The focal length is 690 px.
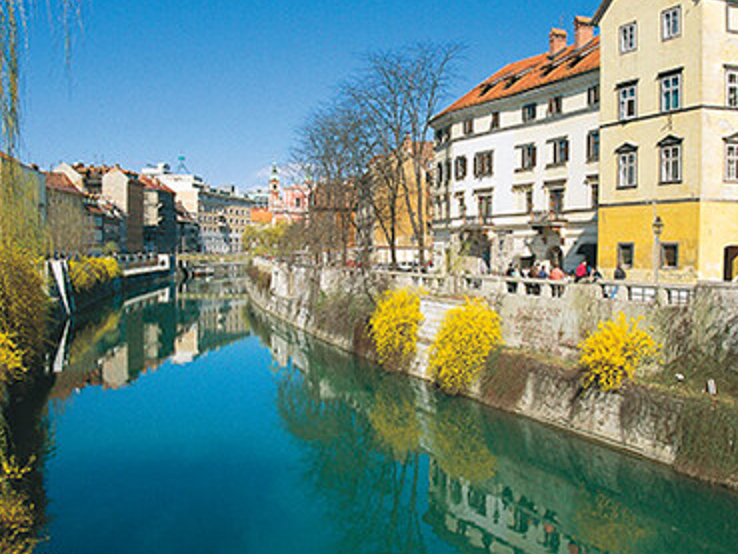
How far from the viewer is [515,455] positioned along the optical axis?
56.6 feet

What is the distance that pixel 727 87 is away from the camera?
21750 millimetres

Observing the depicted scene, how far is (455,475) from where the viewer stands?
1664 centimetres

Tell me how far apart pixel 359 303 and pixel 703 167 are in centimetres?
1665

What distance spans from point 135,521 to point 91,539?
3.39 ft

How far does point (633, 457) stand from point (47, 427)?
629 inches

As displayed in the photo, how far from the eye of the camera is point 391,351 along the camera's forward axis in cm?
2708

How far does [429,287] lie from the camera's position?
1072 inches

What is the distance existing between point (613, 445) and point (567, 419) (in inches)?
71.7

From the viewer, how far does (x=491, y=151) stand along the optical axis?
114ft

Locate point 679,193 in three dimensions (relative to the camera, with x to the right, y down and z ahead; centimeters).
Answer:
(1045, -283, 2245)

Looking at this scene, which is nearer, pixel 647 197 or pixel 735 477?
pixel 735 477

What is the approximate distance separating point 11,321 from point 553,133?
22308 millimetres

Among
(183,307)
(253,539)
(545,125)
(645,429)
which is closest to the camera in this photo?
(253,539)

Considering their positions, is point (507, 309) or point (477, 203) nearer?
point (507, 309)

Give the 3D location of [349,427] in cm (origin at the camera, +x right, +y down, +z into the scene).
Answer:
(-54, 460, 2133)

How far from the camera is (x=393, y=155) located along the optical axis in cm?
3780

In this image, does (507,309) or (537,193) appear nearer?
(507,309)

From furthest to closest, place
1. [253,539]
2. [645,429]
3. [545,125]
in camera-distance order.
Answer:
[545,125], [645,429], [253,539]

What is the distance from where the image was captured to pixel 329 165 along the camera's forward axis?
143 ft

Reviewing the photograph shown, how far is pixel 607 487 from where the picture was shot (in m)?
14.6

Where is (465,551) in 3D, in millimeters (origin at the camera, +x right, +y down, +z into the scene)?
(1858, 5221, 12978)

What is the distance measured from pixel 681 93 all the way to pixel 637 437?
41.4 feet
